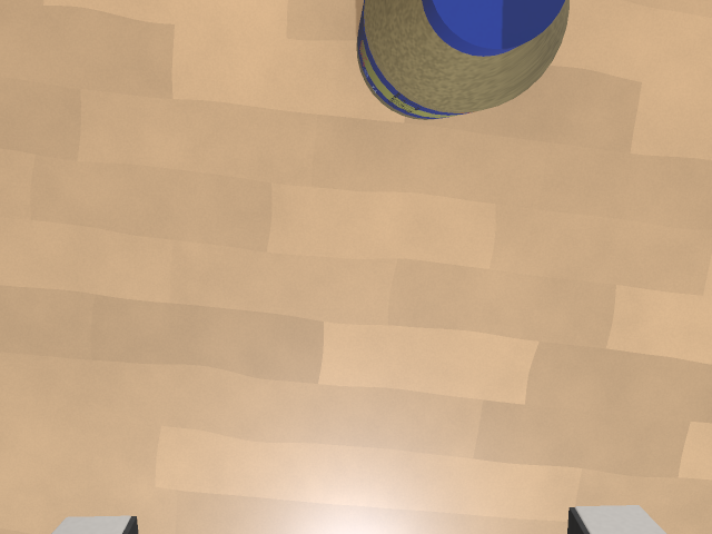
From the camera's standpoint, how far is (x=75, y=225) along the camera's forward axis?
25.9cm

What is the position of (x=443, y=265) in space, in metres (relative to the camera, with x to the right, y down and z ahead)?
(0.035, -0.001, 0.266)

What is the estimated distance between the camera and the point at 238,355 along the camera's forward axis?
27.1 cm

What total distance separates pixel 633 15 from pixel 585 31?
1.9cm

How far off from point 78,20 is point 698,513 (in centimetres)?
32.4

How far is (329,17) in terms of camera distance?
0.25m

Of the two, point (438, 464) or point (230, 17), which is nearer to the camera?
point (230, 17)

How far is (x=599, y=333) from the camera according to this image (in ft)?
0.90

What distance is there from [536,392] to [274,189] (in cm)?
13.7

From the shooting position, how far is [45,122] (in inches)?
9.90

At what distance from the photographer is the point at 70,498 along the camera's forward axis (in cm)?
28.1

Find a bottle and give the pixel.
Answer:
[456,51]

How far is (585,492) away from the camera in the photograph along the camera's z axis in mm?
287

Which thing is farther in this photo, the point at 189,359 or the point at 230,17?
the point at 189,359

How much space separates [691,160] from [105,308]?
24.0 cm

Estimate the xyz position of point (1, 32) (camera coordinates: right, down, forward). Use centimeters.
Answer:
(-13.1, -8.7, 24.5)

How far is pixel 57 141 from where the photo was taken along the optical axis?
253 mm
